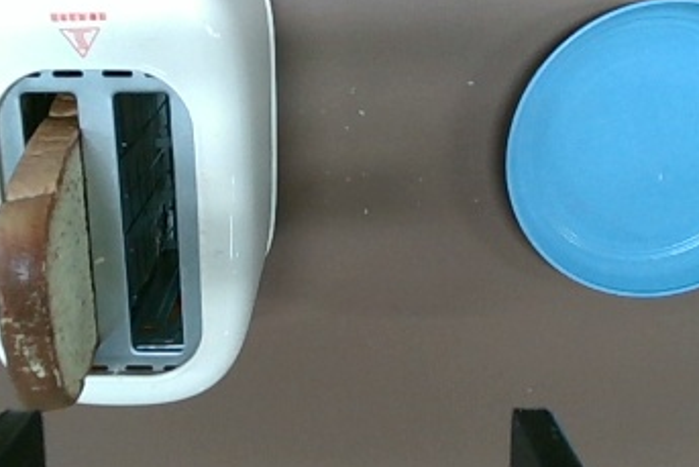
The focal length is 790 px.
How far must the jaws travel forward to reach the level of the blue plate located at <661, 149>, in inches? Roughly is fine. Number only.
14
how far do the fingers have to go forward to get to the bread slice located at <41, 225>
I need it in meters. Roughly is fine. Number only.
0.14
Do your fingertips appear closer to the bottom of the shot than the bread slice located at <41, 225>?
yes
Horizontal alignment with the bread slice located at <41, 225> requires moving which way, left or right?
left
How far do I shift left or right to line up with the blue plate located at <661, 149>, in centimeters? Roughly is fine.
right by 23
